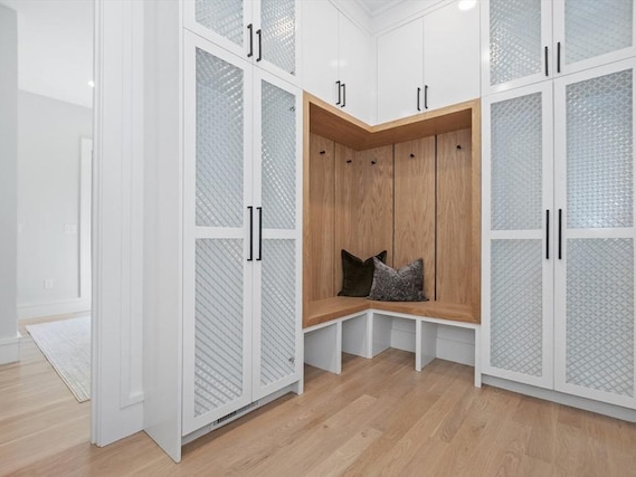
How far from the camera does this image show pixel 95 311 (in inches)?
64.6

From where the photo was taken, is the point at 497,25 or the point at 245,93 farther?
the point at 497,25

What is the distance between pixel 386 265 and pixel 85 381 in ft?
7.98

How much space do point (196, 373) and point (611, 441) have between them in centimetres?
203

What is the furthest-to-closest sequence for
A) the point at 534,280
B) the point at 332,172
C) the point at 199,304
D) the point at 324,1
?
the point at 332,172 > the point at 324,1 > the point at 534,280 > the point at 199,304

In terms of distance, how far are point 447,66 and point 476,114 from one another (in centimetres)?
45

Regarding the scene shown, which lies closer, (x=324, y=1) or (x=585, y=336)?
(x=585, y=336)

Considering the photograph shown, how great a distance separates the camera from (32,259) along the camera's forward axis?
13.9ft

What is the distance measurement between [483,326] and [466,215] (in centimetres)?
92

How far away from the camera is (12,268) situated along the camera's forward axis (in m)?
2.83

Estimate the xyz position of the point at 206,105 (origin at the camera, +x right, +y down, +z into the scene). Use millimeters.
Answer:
(-546, -653, 1638)

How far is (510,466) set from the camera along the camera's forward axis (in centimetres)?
140

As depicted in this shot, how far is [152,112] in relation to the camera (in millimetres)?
1708

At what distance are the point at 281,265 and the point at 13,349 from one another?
2.46 metres

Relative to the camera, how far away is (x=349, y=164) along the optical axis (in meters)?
3.24

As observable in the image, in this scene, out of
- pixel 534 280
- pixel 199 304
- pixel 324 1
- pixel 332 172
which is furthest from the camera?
pixel 332 172

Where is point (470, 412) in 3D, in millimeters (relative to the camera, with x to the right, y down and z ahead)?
(873, 998, 1863)

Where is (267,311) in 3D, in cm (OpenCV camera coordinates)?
(-29, 42, 192)

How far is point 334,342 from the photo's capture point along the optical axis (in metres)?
2.45

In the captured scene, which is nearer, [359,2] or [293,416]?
[293,416]

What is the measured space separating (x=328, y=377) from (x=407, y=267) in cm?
110

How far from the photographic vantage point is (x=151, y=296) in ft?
5.60

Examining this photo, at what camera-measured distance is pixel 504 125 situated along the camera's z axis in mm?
2114
